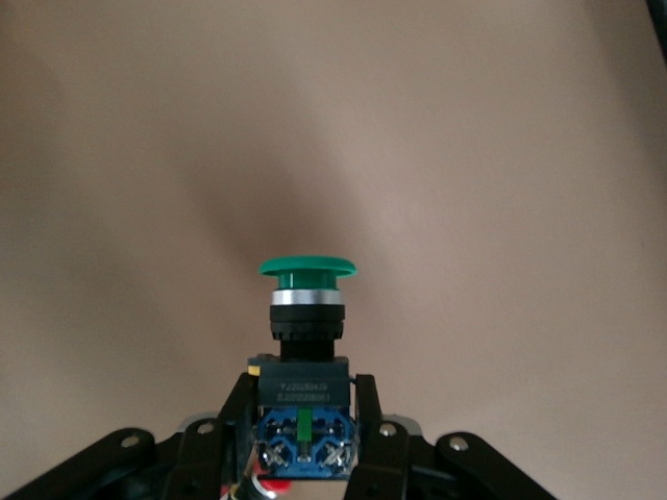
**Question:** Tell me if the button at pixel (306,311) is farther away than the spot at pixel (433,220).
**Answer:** no

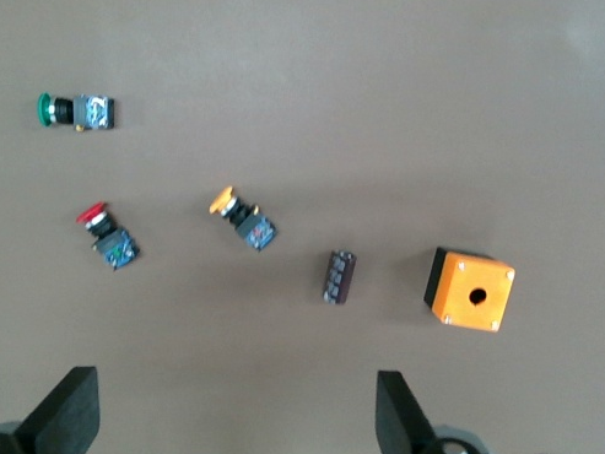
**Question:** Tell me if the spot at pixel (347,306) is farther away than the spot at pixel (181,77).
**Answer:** yes

